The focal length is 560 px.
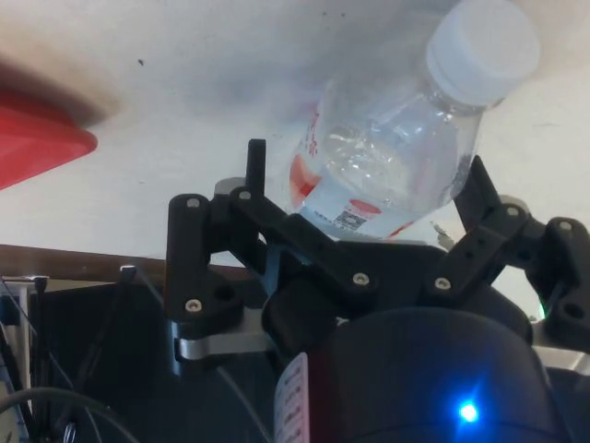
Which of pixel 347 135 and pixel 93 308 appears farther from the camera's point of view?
pixel 93 308

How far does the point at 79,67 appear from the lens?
0.732 feet

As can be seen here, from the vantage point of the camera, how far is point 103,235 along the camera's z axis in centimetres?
56.9

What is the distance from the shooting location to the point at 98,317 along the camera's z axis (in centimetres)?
163.9

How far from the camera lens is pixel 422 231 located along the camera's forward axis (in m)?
0.603

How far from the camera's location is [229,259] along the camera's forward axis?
792 millimetres

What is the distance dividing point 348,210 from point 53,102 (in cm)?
14.1

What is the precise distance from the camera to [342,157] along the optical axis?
21.9cm

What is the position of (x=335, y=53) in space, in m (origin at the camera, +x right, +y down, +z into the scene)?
(0.015, -0.070, 0.221)

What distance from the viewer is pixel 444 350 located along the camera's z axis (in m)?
0.111

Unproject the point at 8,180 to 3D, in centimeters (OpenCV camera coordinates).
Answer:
(-16.0, -2.9, 31.4)

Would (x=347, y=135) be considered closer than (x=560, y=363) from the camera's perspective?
No

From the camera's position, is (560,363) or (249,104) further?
(249,104)

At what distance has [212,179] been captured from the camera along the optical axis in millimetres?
384

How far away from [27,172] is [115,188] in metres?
0.097

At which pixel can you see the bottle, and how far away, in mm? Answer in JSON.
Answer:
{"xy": [387, 139], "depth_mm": 209}

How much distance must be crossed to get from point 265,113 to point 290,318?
159 mm

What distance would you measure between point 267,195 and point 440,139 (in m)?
0.241
